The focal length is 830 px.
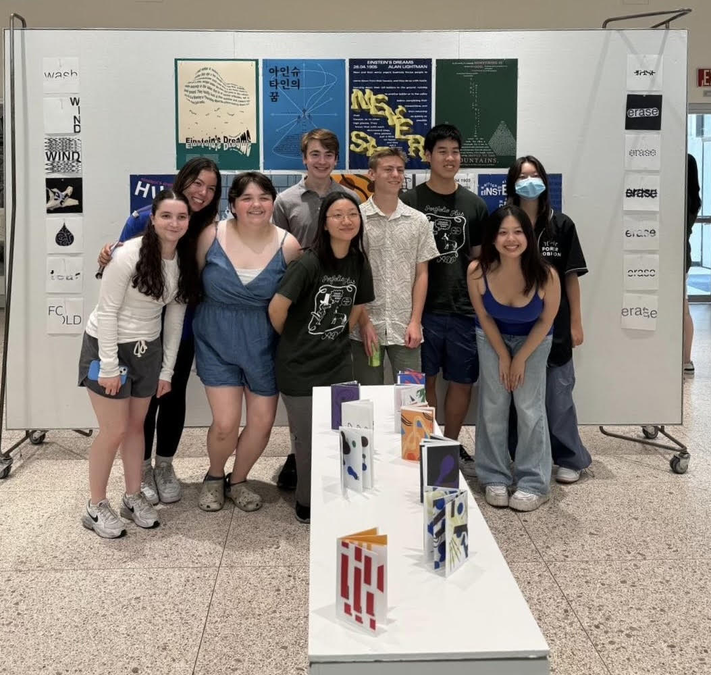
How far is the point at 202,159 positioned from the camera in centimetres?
358

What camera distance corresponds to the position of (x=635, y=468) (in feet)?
14.1

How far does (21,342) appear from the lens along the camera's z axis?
4398mm

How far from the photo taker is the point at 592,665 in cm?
240

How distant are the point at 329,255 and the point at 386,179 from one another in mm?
580

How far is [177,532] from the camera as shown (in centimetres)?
347

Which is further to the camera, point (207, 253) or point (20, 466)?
point (20, 466)

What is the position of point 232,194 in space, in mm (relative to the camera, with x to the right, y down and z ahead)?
(-509, -593, 3452)

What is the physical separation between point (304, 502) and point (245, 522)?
281mm

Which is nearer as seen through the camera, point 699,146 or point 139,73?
point 139,73

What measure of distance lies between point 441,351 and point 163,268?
4.89 feet

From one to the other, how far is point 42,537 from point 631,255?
3.19 m

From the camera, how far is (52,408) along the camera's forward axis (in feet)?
14.6

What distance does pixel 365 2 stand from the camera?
9268 millimetres

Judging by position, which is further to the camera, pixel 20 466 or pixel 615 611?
pixel 20 466

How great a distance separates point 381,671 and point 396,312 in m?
2.63

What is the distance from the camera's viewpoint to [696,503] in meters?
3.78

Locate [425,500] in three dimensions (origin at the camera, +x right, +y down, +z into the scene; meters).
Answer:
(0.14, 0.34, 1.73)

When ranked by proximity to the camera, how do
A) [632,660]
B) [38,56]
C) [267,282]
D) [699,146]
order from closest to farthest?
[632,660]
[267,282]
[38,56]
[699,146]

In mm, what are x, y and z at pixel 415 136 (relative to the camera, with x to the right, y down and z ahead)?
(312, -1041, 4331)

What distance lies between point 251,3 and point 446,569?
867 cm

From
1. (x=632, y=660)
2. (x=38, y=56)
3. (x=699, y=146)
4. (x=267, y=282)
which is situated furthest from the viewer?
(x=699, y=146)

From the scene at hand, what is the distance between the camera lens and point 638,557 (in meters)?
3.17
